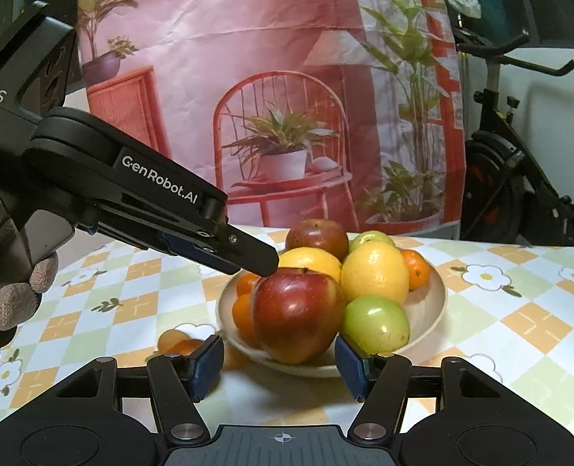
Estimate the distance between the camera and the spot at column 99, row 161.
0.091 meters
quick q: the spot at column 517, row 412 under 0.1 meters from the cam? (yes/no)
yes
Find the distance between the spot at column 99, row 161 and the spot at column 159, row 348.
0.181 meters
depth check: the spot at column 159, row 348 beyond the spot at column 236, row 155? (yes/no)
no
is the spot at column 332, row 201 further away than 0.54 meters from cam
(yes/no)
yes
